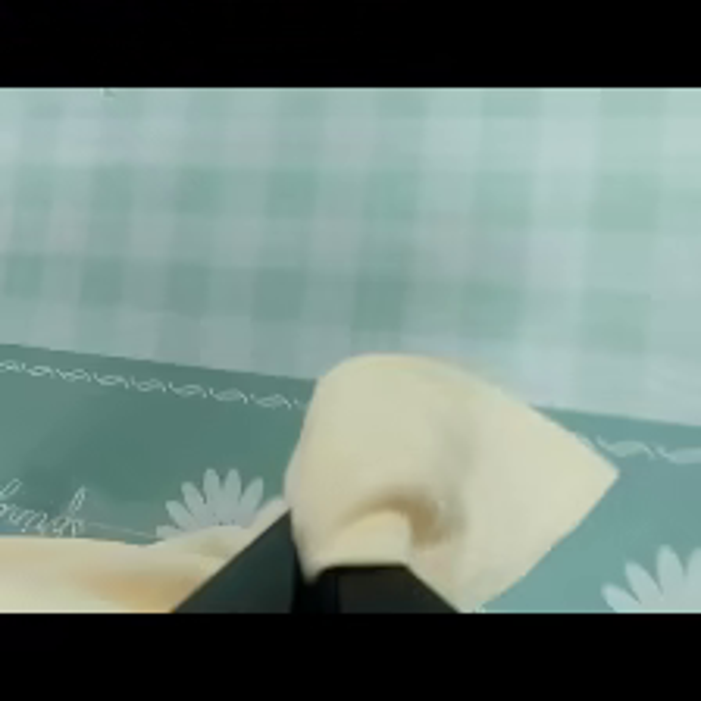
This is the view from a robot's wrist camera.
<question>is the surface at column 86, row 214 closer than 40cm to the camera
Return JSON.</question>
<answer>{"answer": false}</answer>
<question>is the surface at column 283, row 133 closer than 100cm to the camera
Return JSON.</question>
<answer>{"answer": true}</answer>
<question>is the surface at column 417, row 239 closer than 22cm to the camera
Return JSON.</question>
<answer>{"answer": false}</answer>
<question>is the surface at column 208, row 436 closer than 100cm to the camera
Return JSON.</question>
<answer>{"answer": true}</answer>
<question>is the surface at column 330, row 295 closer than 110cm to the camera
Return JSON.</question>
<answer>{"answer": true}</answer>
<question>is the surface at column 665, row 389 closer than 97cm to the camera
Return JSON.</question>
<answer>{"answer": true}</answer>
